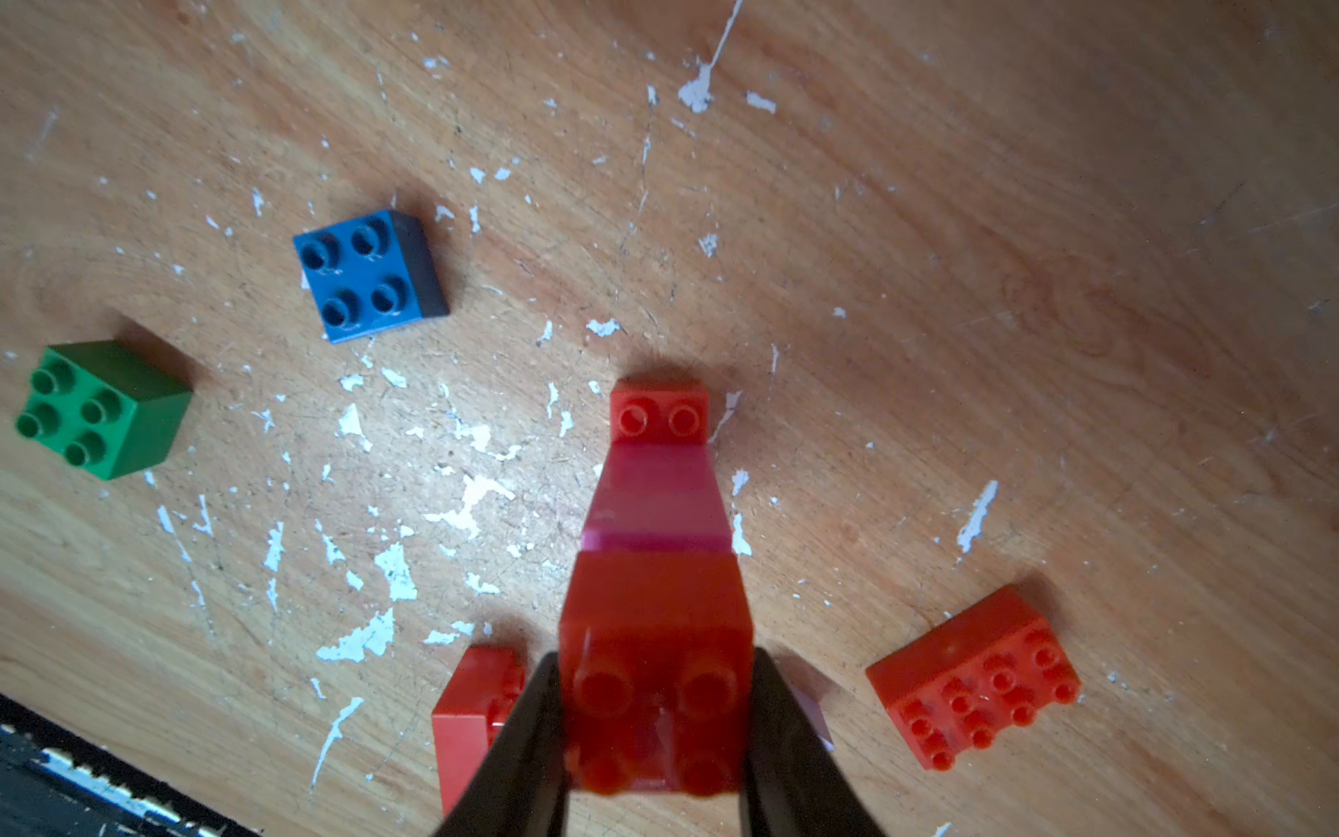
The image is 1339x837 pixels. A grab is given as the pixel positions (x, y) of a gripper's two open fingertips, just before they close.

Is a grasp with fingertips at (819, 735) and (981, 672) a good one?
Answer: No

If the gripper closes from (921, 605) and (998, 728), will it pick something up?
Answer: Yes

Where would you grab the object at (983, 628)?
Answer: [[864, 718], [1061, 624]]

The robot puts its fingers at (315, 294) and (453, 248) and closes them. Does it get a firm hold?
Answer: Yes

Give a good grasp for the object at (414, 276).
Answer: [[325, 340], [454, 227]]

